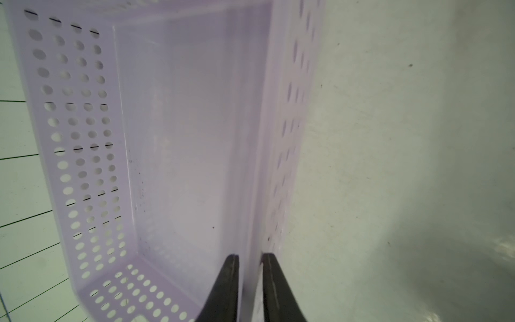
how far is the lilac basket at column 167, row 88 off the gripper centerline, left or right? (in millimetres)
It's 87 millimetres left.
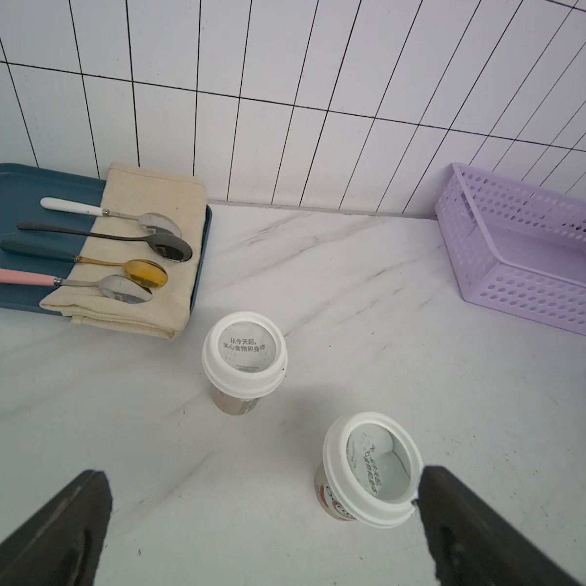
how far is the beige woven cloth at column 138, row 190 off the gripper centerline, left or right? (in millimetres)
It's 155 millimetres left.
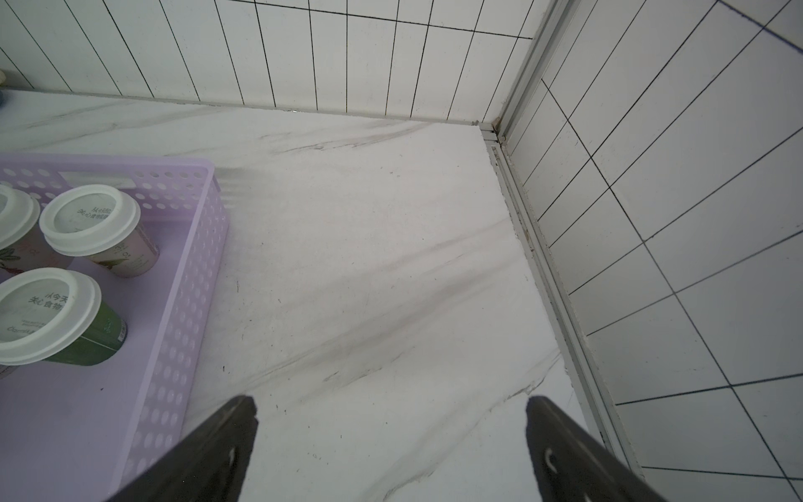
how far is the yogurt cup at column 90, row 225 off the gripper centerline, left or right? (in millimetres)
It's 288 millimetres left.
